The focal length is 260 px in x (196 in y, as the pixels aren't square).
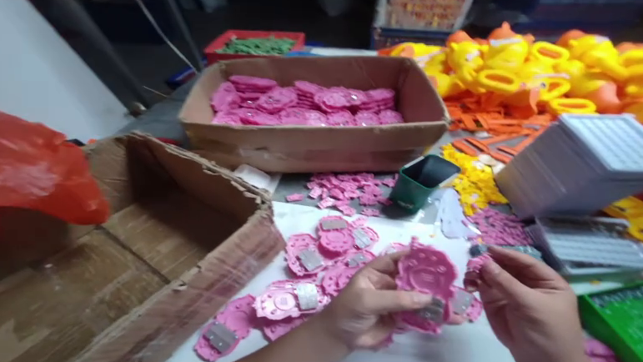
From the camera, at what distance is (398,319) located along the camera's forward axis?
23.9 centimetres

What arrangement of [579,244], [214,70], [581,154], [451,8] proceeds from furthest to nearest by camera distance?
[451,8]
[214,70]
[579,244]
[581,154]

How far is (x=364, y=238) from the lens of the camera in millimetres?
402

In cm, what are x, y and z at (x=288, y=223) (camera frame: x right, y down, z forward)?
(-5.5, 9.5, 44.1)

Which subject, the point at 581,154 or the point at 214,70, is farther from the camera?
the point at 214,70

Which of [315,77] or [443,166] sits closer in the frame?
[443,166]

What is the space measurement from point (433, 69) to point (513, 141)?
34.9cm

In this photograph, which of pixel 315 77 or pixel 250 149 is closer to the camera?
pixel 250 149

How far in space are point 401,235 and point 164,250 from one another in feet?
1.227

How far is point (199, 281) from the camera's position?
0.248 m

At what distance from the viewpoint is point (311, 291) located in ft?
1.113

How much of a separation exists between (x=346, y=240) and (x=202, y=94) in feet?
1.425

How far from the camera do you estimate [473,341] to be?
0.309 metres

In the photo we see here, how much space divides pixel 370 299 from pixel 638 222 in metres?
0.489

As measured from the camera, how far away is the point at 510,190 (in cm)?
45.6

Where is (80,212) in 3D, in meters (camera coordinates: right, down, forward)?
(-0.284, 0.050, 0.314)

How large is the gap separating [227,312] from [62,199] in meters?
0.261

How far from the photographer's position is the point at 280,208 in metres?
0.464

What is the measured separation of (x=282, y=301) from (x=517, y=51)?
810 mm

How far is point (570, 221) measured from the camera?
1.300 feet

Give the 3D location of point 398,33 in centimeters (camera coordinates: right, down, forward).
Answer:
(50.7, -126.1, 181.1)

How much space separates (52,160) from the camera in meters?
0.315

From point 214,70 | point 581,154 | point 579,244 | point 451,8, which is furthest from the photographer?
point 451,8
